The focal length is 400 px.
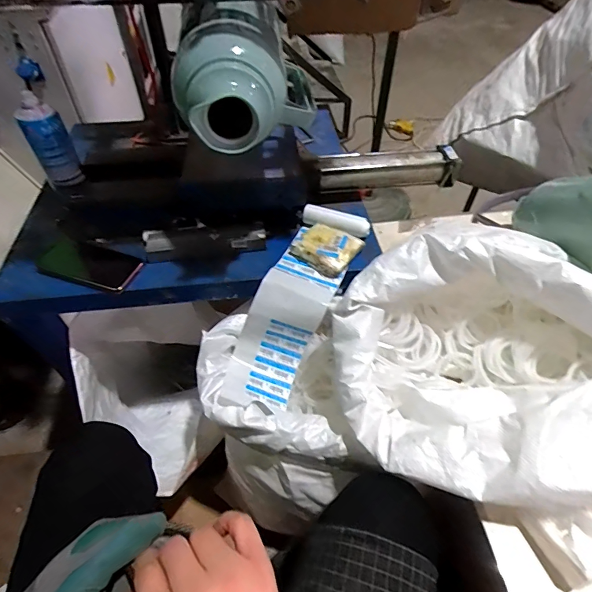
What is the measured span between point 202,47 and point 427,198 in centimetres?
141.2

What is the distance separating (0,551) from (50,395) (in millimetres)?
450

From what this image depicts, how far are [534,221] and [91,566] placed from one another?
2.452 feet

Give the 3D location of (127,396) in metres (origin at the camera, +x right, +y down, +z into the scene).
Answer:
(-0.510, 0.305, 1.218)

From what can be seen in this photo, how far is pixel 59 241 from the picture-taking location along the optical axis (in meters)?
0.725

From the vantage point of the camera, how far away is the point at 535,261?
1.634 feet

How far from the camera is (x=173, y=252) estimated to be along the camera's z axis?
0.682 meters

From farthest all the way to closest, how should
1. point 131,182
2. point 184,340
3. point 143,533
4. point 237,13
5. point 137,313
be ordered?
point 184,340 > point 137,313 > point 131,182 > point 237,13 > point 143,533

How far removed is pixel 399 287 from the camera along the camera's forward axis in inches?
21.81

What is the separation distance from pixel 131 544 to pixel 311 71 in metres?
2.039

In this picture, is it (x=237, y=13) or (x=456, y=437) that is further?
(x=237, y=13)

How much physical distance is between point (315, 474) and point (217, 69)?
57.0 cm

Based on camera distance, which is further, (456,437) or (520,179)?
(520,179)

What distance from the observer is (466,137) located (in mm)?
1051

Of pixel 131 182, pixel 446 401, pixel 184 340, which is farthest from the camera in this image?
pixel 184 340

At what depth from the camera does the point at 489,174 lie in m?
1.143

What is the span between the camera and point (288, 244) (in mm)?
710

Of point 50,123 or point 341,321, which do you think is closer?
point 341,321

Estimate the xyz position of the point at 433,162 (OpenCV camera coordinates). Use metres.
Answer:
(0.262, -0.253, 0.766)

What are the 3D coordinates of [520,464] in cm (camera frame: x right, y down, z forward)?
(24.5, 18.4, 43.9)

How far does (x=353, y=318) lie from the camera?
1.830 feet

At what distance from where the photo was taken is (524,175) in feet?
3.593

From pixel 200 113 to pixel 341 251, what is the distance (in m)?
0.305
